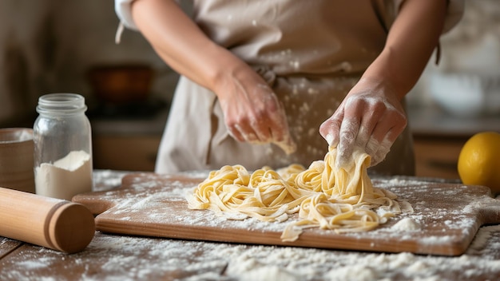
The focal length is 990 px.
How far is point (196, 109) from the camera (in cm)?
181.2
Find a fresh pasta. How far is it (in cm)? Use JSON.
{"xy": [299, 196], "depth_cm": 146.2}
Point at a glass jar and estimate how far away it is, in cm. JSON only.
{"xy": [62, 146], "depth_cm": 154.1}
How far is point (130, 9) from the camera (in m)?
1.764
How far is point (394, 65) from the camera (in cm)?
157.2
